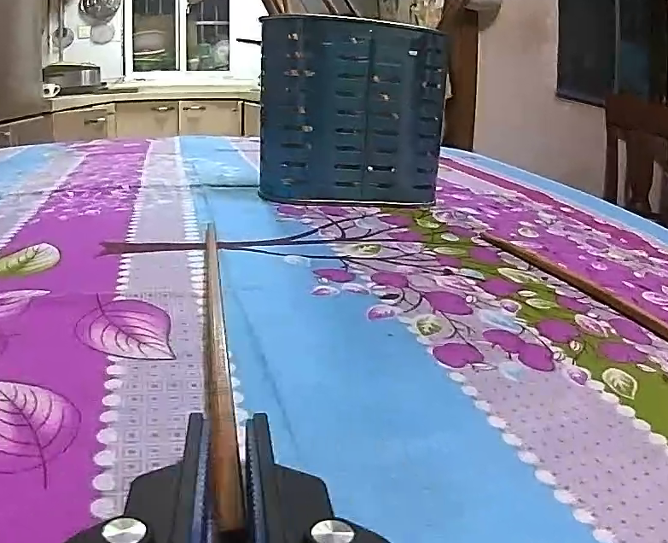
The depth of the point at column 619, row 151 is 186.1 centimeters.
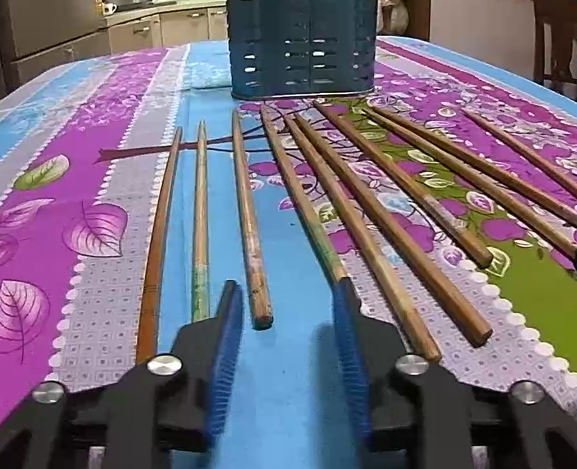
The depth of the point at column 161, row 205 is 20.0 centimeters.
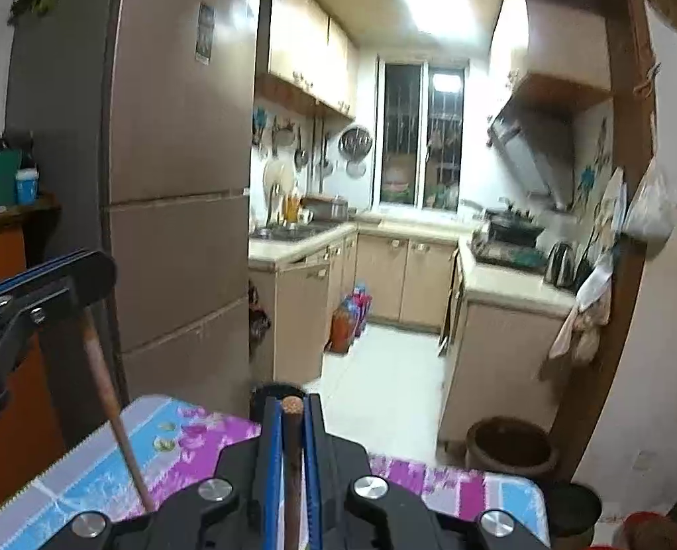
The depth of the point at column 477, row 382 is 159.6 centimeters.
